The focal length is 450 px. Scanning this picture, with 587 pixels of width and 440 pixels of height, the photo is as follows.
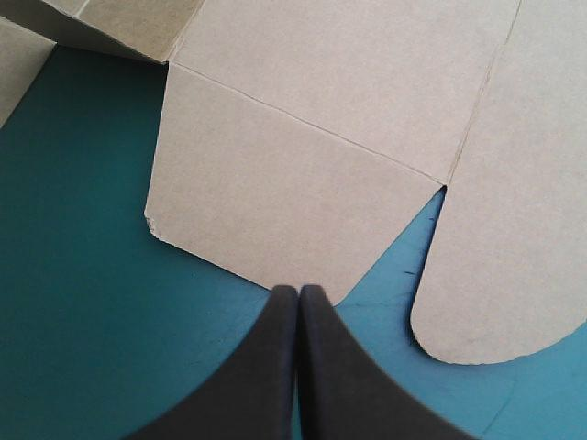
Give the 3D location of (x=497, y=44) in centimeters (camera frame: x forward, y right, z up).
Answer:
(28.6, 12.8, 9.7)

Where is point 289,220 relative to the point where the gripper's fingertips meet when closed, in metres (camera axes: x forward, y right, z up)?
(0.137, -0.003, 0.020)

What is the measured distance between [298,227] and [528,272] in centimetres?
12.9

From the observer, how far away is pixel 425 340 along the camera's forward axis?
0.792 feet

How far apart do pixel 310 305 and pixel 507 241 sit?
19.2cm

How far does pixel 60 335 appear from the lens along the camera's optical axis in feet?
0.807

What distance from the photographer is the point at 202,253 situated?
256 mm

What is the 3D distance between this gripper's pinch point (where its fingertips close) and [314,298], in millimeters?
17

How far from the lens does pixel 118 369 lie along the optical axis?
0.790ft

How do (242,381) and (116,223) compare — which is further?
(116,223)

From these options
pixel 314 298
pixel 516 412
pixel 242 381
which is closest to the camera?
pixel 242 381

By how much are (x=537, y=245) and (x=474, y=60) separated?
117 millimetres

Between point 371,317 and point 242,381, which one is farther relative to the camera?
point 371,317

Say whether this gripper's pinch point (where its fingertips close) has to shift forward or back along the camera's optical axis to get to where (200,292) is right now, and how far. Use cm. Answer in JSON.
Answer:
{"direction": "forward", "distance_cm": 12.9}

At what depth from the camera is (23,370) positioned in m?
0.242

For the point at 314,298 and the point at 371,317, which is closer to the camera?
the point at 314,298

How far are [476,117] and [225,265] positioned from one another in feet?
0.567

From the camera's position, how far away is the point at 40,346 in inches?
9.63

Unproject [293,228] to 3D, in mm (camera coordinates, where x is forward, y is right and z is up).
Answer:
(258, 1, -17)

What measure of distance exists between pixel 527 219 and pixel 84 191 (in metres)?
0.256

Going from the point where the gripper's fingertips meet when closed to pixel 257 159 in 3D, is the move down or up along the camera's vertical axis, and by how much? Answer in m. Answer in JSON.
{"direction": "up", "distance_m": 0.055}

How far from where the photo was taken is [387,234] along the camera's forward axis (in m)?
0.257

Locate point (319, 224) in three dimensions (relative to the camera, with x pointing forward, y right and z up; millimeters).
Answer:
(259, 16, -15)

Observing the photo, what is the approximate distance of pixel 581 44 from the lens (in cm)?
29.1

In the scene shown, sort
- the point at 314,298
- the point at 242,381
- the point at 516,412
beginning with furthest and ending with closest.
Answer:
the point at 516,412 > the point at 314,298 > the point at 242,381

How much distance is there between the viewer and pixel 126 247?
0.259m

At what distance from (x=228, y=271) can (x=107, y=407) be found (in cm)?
9.1
